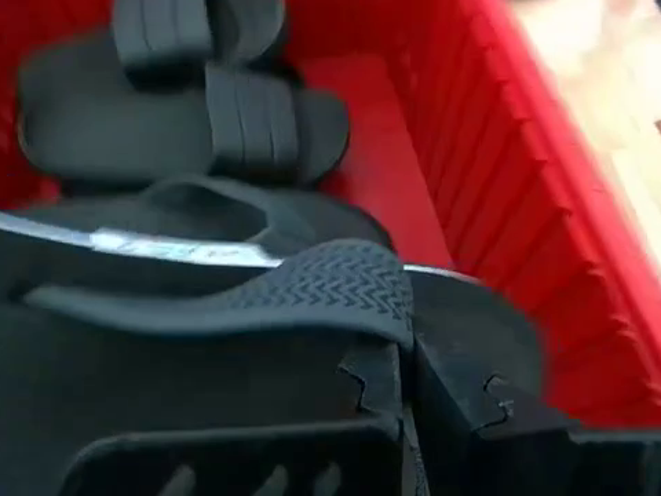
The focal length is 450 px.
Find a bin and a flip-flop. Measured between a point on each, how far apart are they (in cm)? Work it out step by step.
Bin: pixel (467, 170), depth ~ 35.9 cm
Flip-flop: pixel (251, 130), depth ~ 37.5 cm
Gap in the image plane ~ 18.2 cm
Depth gap = 37.5 - 35.9 = 1.6 cm
Distance = sqrt(gap in the image plane**2 + depth gap**2) = sqrt(18.2**2 + 1.6**2) = 18.3 cm
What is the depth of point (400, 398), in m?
0.07
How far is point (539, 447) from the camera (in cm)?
4.3
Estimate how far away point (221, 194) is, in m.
0.34
